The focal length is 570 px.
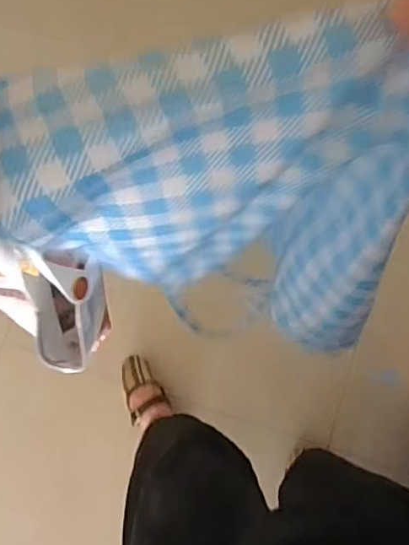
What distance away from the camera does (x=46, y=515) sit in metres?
1.300

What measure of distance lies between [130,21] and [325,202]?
2055mm

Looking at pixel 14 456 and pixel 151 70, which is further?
pixel 14 456

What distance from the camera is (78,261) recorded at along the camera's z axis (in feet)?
1.771

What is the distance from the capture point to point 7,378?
1363 mm

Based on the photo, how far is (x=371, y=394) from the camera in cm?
128.9

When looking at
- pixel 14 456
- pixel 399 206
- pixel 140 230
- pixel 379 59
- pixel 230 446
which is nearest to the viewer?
pixel 379 59

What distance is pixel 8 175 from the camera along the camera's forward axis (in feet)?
0.958

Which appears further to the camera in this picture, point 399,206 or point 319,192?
point 319,192

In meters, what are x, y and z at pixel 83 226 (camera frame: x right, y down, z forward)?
(-0.078, -0.030, 0.373)

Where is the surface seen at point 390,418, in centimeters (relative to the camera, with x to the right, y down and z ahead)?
(42.1, 33.1, 126.4)

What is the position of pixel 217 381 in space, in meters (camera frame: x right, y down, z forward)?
(0.035, 0.264, 1.374)

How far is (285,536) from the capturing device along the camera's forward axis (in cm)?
45.2

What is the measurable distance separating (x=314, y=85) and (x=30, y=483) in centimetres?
126.4

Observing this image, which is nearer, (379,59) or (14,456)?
(379,59)

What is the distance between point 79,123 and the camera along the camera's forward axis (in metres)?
0.287

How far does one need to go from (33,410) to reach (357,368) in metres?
0.768

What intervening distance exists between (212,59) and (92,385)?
119.7cm

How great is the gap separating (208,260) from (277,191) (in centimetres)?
13.6

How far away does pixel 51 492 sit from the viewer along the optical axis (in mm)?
1323

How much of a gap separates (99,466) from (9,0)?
167.2cm

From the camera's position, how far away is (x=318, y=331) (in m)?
0.512

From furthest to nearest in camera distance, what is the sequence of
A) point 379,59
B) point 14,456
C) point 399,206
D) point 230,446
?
1. point 14,456
2. point 230,446
3. point 399,206
4. point 379,59
